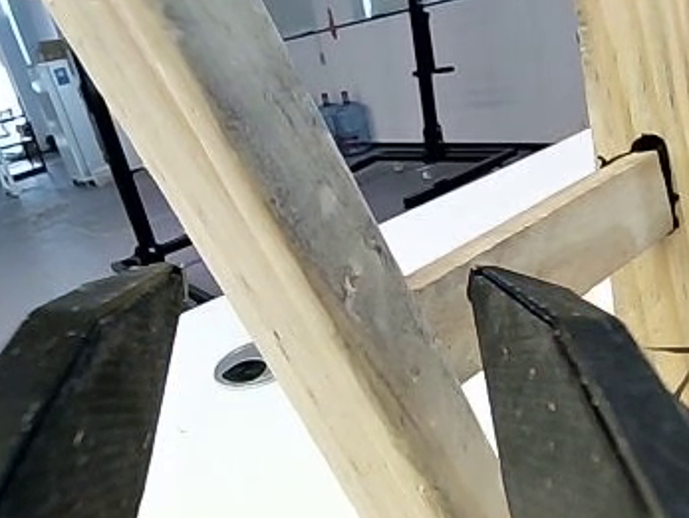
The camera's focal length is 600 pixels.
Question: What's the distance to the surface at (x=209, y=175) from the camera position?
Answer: approx. 9.3 cm

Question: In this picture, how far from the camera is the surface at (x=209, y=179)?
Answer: approx. 9.4 cm

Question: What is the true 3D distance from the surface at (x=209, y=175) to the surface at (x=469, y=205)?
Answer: approx. 51.8 cm

